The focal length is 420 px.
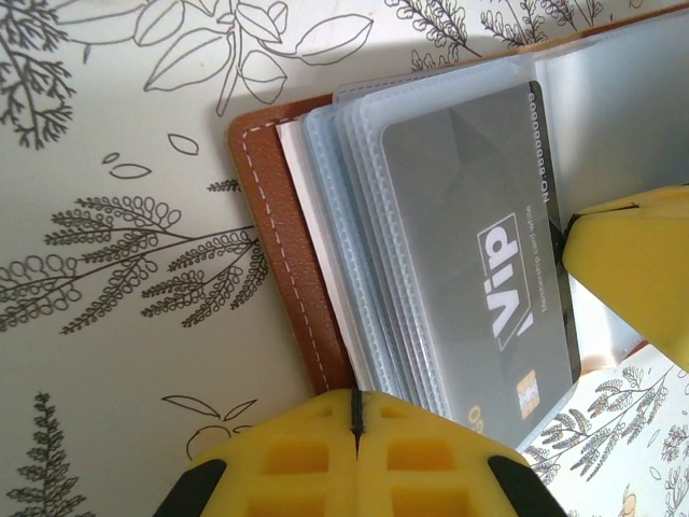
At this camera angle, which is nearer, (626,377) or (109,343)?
(109,343)

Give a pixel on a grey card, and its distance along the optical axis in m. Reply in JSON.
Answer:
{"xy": [474, 269], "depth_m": 0.090}

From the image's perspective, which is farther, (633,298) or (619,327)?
(619,327)

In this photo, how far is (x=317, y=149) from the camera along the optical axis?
0.250 ft

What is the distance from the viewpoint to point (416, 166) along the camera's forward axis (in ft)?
0.26

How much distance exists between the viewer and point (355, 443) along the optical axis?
2.70 inches

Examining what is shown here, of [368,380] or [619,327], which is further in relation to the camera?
[619,327]

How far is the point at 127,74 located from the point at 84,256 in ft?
0.10

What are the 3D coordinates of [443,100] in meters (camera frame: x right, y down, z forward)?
(0.018, -0.031, 0.081)

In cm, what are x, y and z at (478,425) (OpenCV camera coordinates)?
(3.0, 3.9, 9.7)

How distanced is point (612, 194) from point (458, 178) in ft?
0.22

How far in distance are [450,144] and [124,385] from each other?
76mm

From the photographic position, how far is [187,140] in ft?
0.25

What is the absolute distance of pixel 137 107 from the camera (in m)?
0.07

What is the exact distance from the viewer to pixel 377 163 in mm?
74

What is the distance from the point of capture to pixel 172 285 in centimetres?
7.7

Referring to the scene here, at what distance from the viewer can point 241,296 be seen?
3.29 inches
